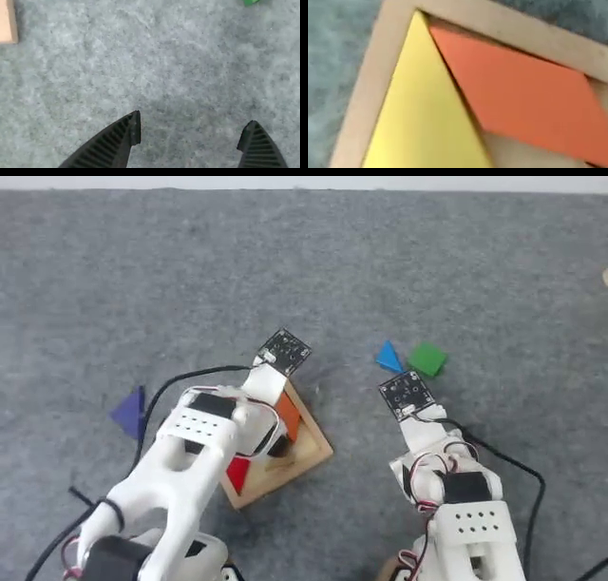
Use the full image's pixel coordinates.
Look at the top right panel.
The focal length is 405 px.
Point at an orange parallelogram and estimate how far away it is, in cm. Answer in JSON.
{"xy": [532, 99], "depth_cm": 12.4}
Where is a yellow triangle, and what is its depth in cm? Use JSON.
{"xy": [415, 156], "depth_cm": 12.9}
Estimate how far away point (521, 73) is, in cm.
12.3
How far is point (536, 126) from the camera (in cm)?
12.6
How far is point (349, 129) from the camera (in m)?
0.13
